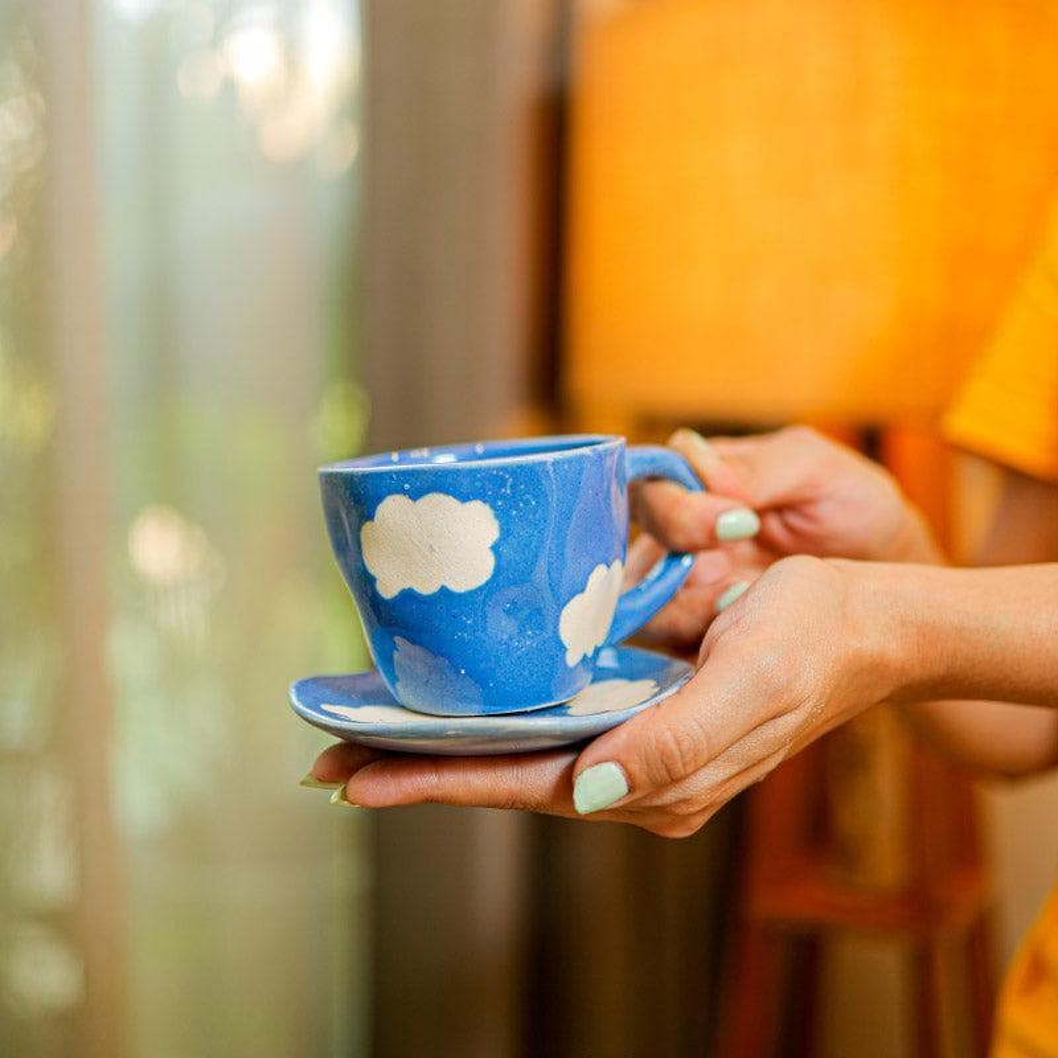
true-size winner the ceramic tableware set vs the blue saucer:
the ceramic tableware set
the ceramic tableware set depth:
55.2 centimeters
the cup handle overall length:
6.0 centimeters
